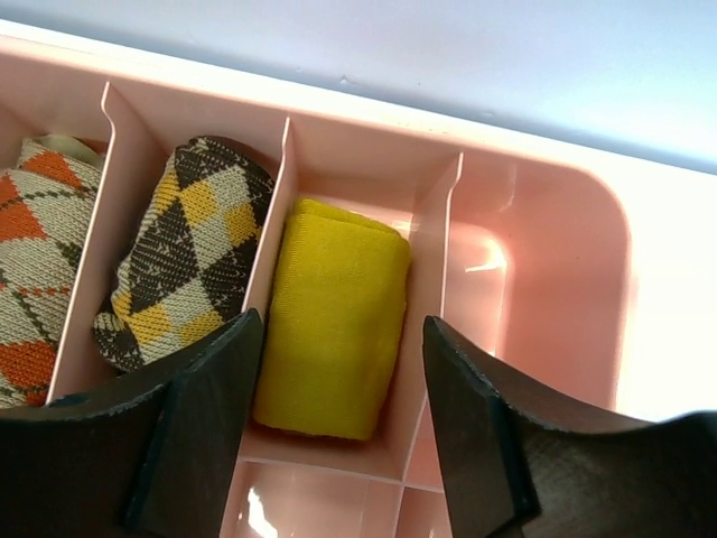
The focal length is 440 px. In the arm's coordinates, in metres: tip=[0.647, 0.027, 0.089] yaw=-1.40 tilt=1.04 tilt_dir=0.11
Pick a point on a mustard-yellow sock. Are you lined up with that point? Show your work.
Mustard-yellow sock: at (337, 308)
Going straight down, the gripper lands at: (337, 325)
Error right in the image: about 0.000 m
Error up in the image: about 0.006 m
Image right, in the arm's axes = (cos(yaw), sin(yaw)) = (cos(-1.40), sin(-1.40)) = (0.170, -0.985)
Image up, in the arm's axes = (-sin(yaw), cos(yaw)) = (0.985, 0.170)
Move = error right * image right + error up * image up = 0.000 * (0.170, -0.985) + 0.006 * (0.985, 0.170) = (0.006, 0.001) m
New position = tip + move = (0.647, 0.027) + (0.006, 0.001) = (0.653, 0.028) m
Distance to move = sqrt(0.006^2 + 0.001^2) = 0.006 m
Lined up (within 0.02 m)? 0.006 < 0.02, so yes
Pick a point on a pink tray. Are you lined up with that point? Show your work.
Pink tray: at (521, 224)
Going straight down, the gripper lands at: (337, 325)
Error right in the image: about 0.080 m
Error up in the image: about 0.045 m
Image right, in the arm's axes = (cos(yaw), sin(yaw)) = (cos(-1.40), sin(-1.40)) = (0.170, -0.985)
Image up, in the arm's axes = (-sin(yaw), cos(yaw)) = (0.985, 0.170)
Move = error right * image right + error up * image up = 0.080 * (0.170, -0.985) + 0.045 * (0.985, 0.170) = (0.058, -0.071) m
New position = tip + move = (0.647, 0.027) + (0.058, -0.071) = (0.705, -0.044) m
Distance to move = sqrt(0.058^2 + (-0.071)^2) = 0.092 m
Lined up (within 0.02 m)? 0.092 >= 0.02, so no
